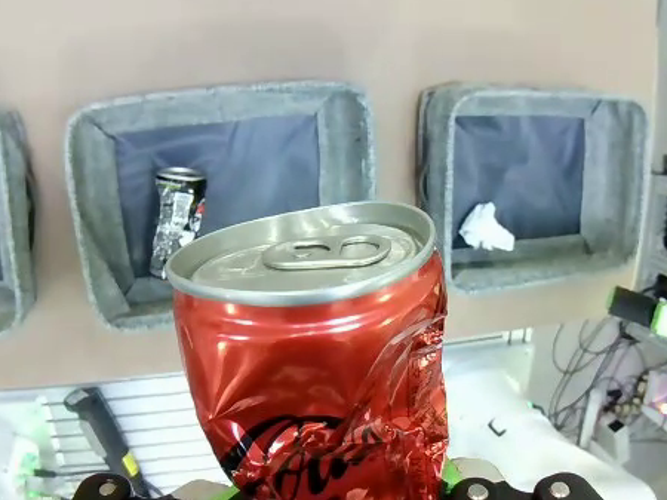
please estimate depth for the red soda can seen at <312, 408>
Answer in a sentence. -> In camera coordinates, the red soda can seen at <312, 408> has a depth of 0.091m.
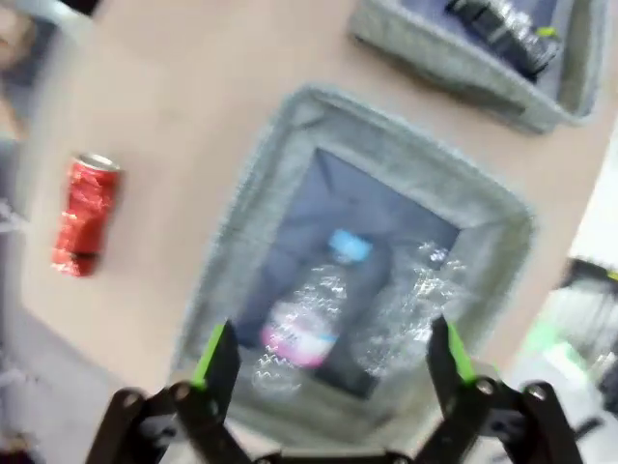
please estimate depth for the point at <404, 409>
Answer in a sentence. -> In camera coordinates, the point at <404, 409> has a depth of 0.312m.
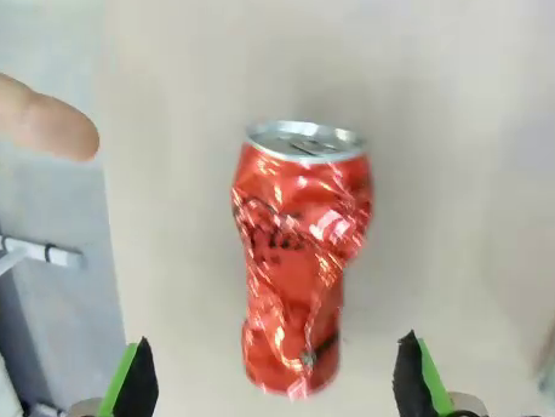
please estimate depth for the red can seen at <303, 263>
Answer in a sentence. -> In camera coordinates, the red can seen at <303, 263> has a depth of 0.174m.
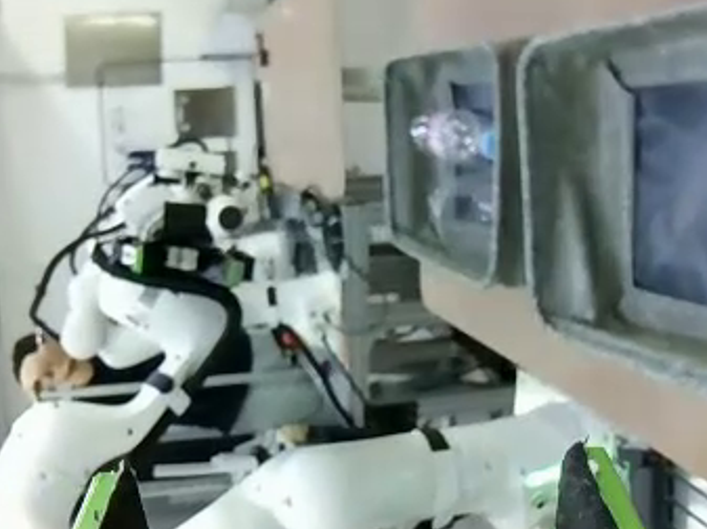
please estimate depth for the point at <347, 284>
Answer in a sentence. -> In camera coordinates, the point at <347, 284> has a depth of 1.907m.
